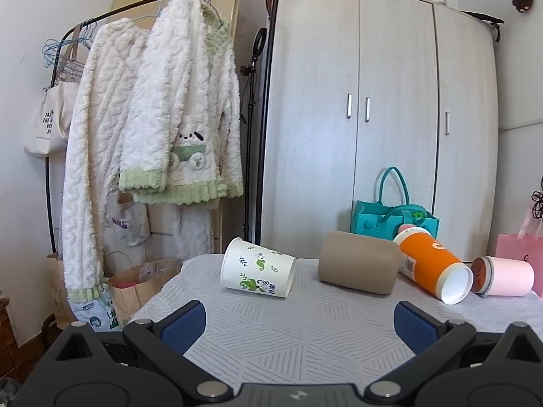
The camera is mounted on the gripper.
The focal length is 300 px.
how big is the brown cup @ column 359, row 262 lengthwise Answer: 105 millimeters
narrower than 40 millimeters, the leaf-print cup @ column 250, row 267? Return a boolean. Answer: false
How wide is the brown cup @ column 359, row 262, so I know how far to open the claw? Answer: 72 millimeters
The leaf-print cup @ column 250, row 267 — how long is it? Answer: 86 millimeters
